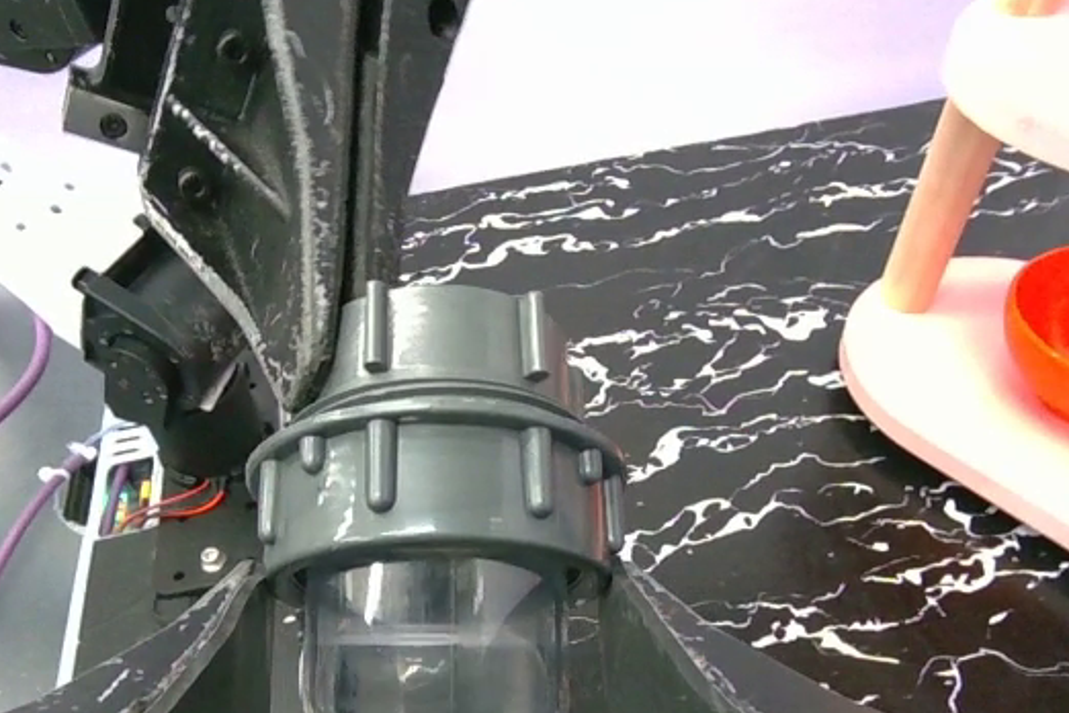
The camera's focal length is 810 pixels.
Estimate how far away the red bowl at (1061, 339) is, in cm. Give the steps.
Actual span ≈ 8.5 cm
Opposite edges: (1053, 250), (1053, 414)
Apparent span = 414 − 250 = 164 px
Depth = focal length × actual span ÷ apparent span = 810 × 8.5 ÷ 164 = 42.0 cm
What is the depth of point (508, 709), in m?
0.120
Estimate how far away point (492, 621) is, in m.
0.120
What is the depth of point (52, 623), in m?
0.436
